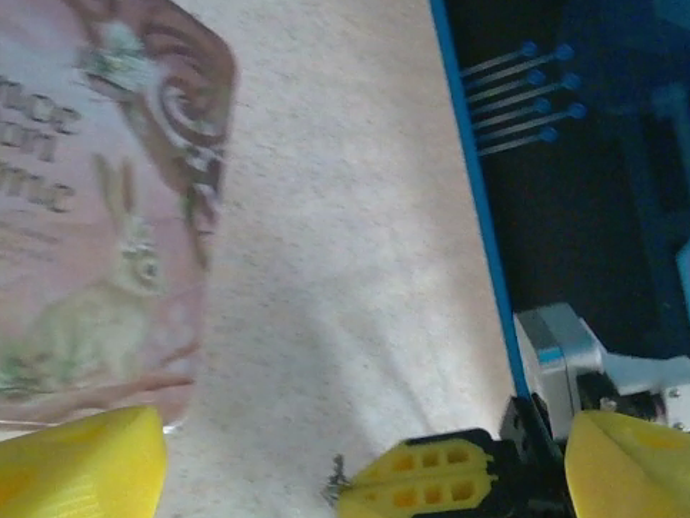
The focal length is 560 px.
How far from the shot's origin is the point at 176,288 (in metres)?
0.219

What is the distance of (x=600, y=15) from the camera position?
24.96 inches

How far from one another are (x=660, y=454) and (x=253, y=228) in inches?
12.73

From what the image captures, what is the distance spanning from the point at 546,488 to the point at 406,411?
0.270 m

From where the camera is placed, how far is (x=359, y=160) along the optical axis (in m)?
0.493

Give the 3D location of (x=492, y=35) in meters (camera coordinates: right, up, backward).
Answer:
(0.193, 0.293, -0.710)

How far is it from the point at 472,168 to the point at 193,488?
0.535 meters

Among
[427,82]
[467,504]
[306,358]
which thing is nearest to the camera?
[467,504]

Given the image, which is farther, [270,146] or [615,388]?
[270,146]

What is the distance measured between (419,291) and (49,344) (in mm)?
398

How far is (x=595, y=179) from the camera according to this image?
0.663 meters

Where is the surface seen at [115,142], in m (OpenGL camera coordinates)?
(-0.085, 0.043, -0.206)

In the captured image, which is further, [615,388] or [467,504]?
[467,504]

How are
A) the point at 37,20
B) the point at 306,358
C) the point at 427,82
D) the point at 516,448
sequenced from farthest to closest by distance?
the point at 427,82
the point at 306,358
the point at 516,448
the point at 37,20

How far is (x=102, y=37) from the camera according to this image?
209 mm

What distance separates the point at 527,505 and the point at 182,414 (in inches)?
5.37

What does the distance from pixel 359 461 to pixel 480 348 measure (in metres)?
0.252

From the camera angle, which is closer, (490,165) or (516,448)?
(516,448)

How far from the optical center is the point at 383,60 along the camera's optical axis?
0.561 meters

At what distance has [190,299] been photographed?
0.224 meters

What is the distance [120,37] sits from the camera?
8.46 inches

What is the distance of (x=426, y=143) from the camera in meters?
0.604

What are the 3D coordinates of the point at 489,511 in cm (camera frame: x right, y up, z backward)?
(5.5, -9.6, -21.3)
